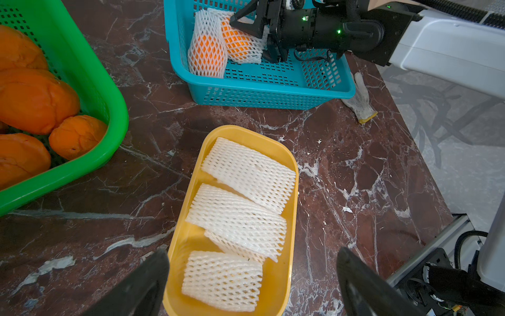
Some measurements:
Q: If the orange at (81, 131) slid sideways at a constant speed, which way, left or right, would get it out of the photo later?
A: right
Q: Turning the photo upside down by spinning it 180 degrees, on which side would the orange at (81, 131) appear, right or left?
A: right
